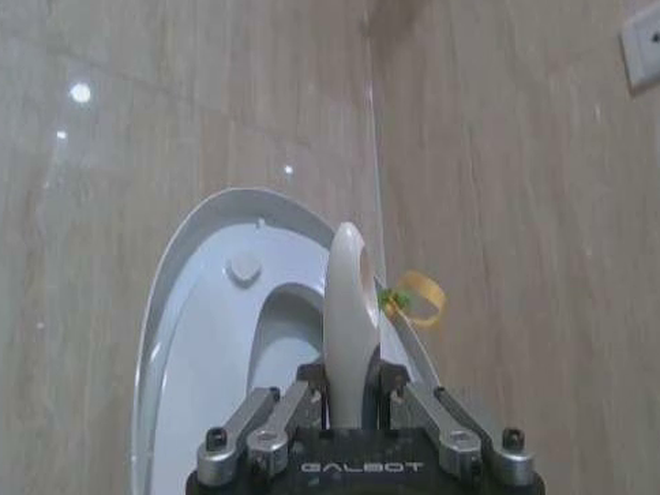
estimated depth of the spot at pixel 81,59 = 74 cm
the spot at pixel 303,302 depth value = 55 cm
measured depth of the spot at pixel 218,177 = 86 cm
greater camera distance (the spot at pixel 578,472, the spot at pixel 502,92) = the spot at pixel 502,92
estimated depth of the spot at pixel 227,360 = 42 cm
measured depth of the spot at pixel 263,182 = 93 cm
